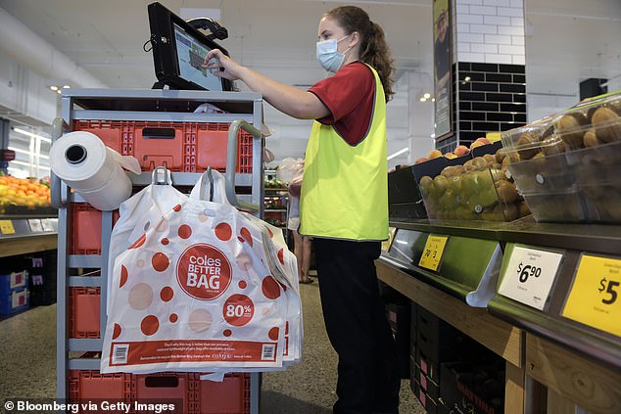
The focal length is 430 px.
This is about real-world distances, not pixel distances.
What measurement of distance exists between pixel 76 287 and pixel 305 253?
14.2 ft

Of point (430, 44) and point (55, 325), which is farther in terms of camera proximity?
point (430, 44)

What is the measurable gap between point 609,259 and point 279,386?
1.83m

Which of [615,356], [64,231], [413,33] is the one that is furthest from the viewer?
[413,33]

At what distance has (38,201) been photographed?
4.02 m

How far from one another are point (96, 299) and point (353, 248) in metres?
0.84

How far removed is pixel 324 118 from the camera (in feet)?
4.71

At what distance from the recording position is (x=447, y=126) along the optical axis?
13.8 feet

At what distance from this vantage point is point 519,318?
32.4 inches

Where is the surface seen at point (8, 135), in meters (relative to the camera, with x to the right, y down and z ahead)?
(-8.03, -1.90, 11.32)

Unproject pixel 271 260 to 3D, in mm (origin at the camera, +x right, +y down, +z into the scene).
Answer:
(-103, 143, 1132)

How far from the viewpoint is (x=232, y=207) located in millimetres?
1152

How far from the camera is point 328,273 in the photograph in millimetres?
1503

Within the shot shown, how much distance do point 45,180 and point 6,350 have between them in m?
3.56

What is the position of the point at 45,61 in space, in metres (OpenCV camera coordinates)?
(-4.99, -2.75, 8.02)

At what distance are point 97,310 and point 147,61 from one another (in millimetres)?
9508

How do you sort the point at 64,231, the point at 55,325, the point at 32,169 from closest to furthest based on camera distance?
the point at 64,231, the point at 55,325, the point at 32,169

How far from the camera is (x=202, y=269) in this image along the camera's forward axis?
1103 mm

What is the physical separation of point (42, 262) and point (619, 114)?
444cm

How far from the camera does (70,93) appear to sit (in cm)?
134

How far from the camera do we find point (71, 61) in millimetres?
9273

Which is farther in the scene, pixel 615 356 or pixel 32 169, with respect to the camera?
pixel 32 169

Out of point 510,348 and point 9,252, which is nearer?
point 510,348
